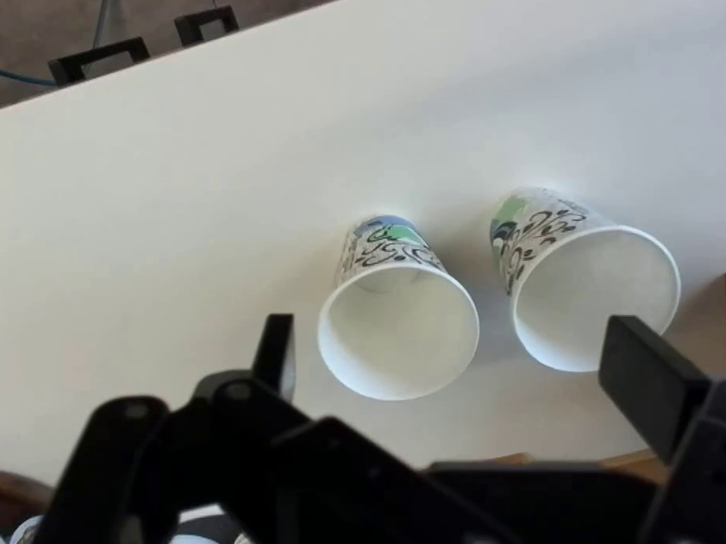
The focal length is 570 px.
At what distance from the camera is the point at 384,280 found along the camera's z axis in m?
0.414

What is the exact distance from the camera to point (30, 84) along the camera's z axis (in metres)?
1.188

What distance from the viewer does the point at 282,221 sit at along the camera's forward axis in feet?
1.299

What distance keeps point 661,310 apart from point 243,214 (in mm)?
261

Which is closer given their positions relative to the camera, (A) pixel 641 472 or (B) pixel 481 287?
(B) pixel 481 287

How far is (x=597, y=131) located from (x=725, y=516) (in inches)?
13.44

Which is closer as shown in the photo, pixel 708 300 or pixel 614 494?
pixel 614 494

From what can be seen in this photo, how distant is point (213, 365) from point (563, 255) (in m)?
0.273

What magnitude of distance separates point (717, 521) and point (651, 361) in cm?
6.7

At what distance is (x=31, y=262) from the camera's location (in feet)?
1.319

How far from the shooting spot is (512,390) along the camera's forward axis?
470 millimetres

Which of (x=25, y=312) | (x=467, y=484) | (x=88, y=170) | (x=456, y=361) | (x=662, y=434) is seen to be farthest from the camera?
(x=25, y=312)

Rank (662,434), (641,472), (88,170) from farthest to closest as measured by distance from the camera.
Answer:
1. (641,472)
2. (88,170)
3. (662,434)

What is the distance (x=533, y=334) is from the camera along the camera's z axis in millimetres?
326

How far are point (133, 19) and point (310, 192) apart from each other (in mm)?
989

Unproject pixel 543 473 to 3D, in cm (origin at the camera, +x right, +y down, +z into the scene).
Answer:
(3.0, 3.3, 9.6)

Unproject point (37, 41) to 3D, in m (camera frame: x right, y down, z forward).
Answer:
(-0.669, -0.473, 1.153)

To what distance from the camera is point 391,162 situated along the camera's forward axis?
0.381 metres

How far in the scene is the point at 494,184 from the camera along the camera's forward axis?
39.1cm

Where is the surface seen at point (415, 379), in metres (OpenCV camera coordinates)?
(0.031, 0.063, 0.339)

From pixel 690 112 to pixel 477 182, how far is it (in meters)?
0.139

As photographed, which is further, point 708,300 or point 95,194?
point 708,300

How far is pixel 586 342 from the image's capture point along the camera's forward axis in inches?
12.97
